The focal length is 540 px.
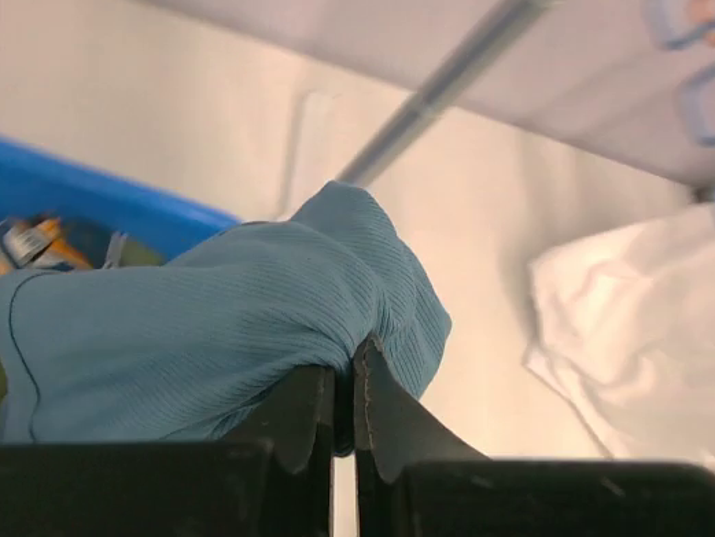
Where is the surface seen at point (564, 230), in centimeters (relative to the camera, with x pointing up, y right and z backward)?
(5.3, 28.6, -74.8)

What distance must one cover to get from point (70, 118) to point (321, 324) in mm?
479

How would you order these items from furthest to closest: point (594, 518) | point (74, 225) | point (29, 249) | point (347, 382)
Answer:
1. point (74, 225)
2. point (29, 249)
3. point (347, 382)
4. point (594, 518)

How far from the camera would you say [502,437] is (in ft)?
1.93

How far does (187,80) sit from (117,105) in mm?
81

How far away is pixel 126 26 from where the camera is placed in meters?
0.56

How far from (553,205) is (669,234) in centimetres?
18.0

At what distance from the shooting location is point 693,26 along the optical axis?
0.62 meters

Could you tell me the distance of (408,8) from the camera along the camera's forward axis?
598 mm

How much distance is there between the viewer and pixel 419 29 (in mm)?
625

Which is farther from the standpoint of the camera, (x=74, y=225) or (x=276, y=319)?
(x=74, y=225)

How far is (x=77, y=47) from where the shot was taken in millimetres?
524

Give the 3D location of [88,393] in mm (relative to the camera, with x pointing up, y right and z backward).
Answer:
(-32, -70, -135)

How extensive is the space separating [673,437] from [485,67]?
0.50 metres

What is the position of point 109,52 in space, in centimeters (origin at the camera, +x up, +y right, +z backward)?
(21.9, -25.3, -53.6)

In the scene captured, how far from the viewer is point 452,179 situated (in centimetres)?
68.7

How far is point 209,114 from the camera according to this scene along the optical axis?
0.56 m

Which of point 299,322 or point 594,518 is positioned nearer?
point 594,518

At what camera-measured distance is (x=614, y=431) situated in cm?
63.5

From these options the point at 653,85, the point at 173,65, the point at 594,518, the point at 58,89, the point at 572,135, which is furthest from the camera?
the point at 572,135

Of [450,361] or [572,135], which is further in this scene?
[572,135]

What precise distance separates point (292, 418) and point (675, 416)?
0.63 meters
